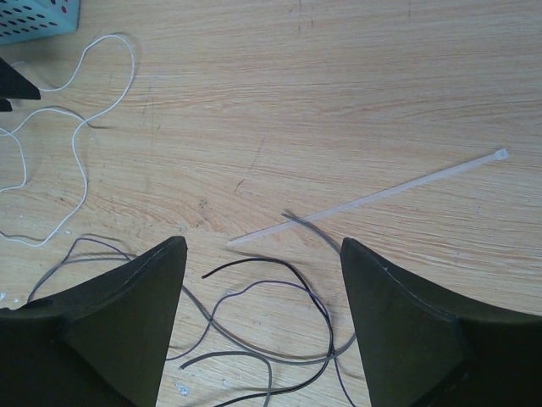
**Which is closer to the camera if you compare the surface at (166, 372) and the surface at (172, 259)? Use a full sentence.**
In this photo, of the surface at (166, 372) and the surface at (172, 259), the one closer to the camera is the surface at (172, 259).

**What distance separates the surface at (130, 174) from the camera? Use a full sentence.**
From the lens, the surface at (130, 174) is about 14.5 in away.

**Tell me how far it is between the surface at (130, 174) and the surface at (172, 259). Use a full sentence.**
A straight line from the surface at (130, 174) to the surface at (172, 259) would be 10.8 in long.

